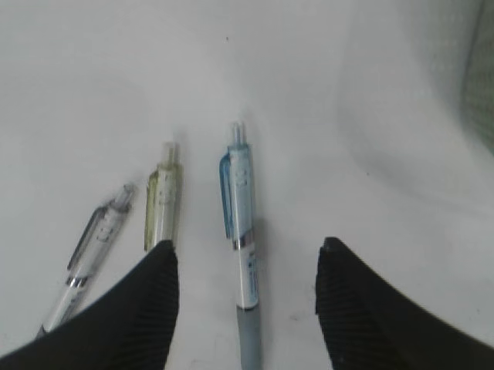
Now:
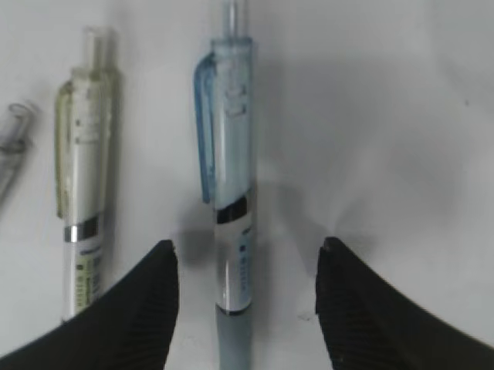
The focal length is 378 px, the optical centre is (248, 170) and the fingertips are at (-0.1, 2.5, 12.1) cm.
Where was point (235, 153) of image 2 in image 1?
[242, 207]
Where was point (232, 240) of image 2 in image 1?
[243, 259]
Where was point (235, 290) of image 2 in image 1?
[247, 293]
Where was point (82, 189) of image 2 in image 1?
[161, 229]
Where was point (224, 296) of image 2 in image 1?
[240, 297]
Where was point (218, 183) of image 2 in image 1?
[234, 225]
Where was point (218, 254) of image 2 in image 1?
[235, 270]
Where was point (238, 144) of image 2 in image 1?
[244, 201]
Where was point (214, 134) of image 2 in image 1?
[231, 197]
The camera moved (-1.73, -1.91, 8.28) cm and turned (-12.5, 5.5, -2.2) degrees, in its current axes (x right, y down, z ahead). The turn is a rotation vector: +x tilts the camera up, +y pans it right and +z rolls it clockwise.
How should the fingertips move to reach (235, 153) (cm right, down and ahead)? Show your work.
In image 1: (242, 207)
Lens distortion: small
Corrected for the turn = (242, 207) rotated by (12.5, -5.5, 2.2) degrees = (206, 123)
Parallax in y = 123 - 153 = -30 px
Pixels from centre = 123 - 170 = -47 px
Depth = (focal length · move down - pixels from centre · move ahead) / parallax = (378 · (-1.91) - (-47) · 8.28) / (-30) = (-721.98 - (-389.16)) / (-30) = -332.82 / (-30) = 11.1 cm
Right of the camera = (x - centre x) · depth / focal length = (235 - 248) · 11.1 / 378 = -0.4 cm
Down from the camera = (y - centre y) · depth / focal length = (153 - 170) · 11.1 / 378 = -0.5 cm
From the fingertips = (right, down, depth) - fingertips = (-0.4, -0.5, 11.1) - (-0.1, 2.5, 12.1) = (-0.3, -3.0, -1.0) cm
Is that point where the fingertips would close? no
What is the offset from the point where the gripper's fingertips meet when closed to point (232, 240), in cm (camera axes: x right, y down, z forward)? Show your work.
In image 1: (243, 259)
Lens distortion: small
Corrected for the turn = (243, 259) rotated by (12.5, -5.5, 2.2) degrees = (205, 174)
Parallax in y = 174 - 240 = -66 px
Pixels from centre = 174 - 170 = 4 px
Depth = (focal length · move down - pixels from centre · move ahead) / parallax = (378 · (-1.91) - 4 · 8.28) / (-66) = (-721.98 - 33.12) / (-66) = -755.1 / (-66) = 11.4 cm
Right of the camera = (x - centre x) · depth / focal length = (232 - 248) · 11.4 / 378 = -0.5 cm
Down from the camera = (y - centre y) · depth / focal length = (240 - 170) · 11.4 / 378 = 2.1 cm
From the fingertips = (right, down, depth) - fingertips = (-0.5, 2.1, 11.4) - (-0.1, 2.5, 12.1) = (-0.4, -0.4, -0.7) cm
Is that point where the fingertips would close? yes
